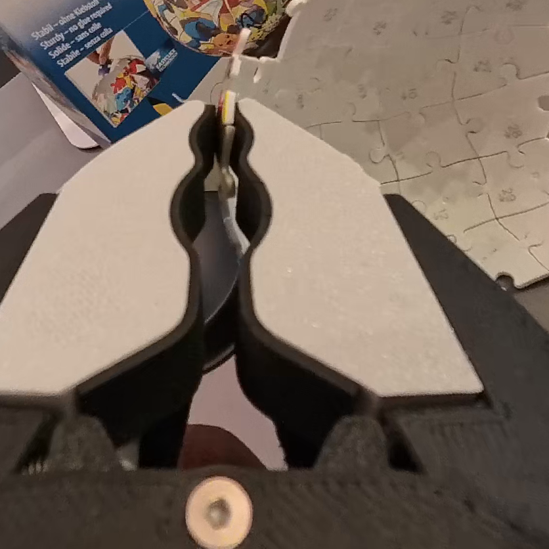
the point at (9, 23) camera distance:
0.172 metres
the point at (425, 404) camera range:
0.070 metres
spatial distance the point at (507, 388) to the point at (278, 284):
0.031 metres
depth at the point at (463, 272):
0.084 metres
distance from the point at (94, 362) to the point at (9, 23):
0.164 metres
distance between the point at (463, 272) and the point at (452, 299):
0.006 metres
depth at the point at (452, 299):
0.080 metres
